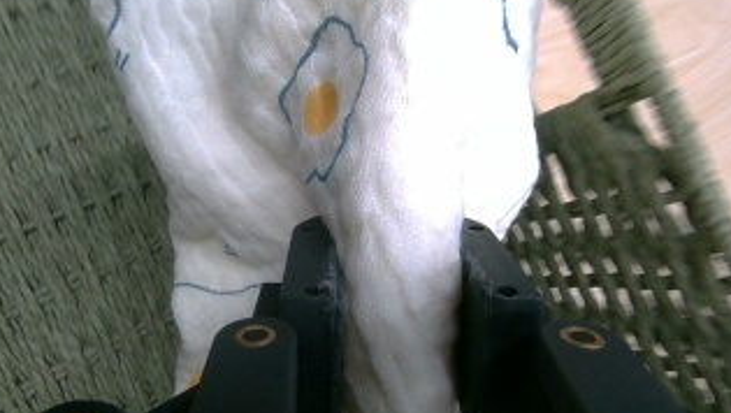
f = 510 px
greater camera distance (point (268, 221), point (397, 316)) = Point (268, 221)
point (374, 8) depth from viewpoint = 86 millimetres
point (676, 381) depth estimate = 161 millimetres
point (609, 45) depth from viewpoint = 137 millimetres
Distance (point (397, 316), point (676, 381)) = 126 millimetres
